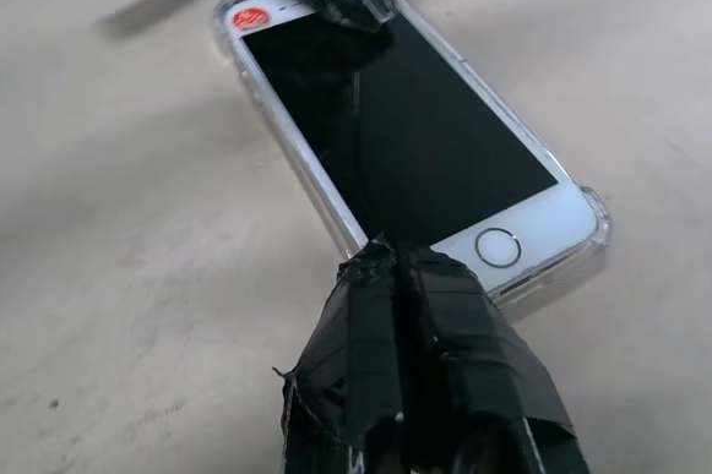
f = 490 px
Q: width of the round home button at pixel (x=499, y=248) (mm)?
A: roughly 10 mm
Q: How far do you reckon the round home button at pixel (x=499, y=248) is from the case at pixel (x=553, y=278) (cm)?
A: roughly 1.4 cm
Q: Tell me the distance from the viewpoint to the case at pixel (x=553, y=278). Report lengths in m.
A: roughly 0.111 m
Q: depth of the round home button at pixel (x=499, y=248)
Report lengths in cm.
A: roughly 11.1 cm
